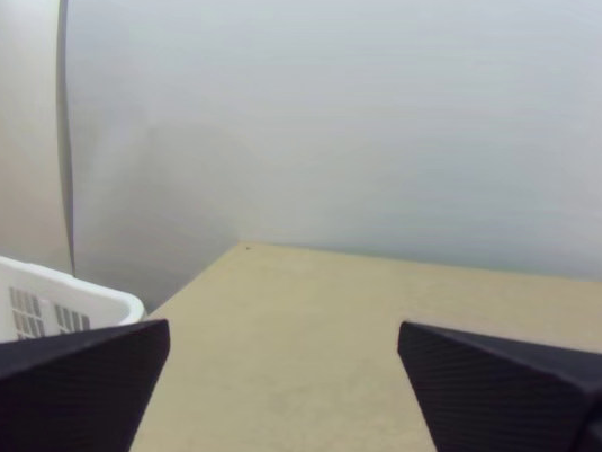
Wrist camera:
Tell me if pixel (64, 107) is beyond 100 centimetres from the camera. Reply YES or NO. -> NO.
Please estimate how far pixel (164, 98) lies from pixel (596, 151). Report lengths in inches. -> It comes to 27.6 inches.
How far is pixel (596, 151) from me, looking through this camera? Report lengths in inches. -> It's roughly 18.6 inches from the lens.
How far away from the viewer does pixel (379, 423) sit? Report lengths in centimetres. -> About 22.2 centimetres from the camera.
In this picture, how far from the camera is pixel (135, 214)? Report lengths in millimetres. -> 659 millimetres from the camera.
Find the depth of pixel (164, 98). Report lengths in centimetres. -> Looks like 58.4 centimetres.
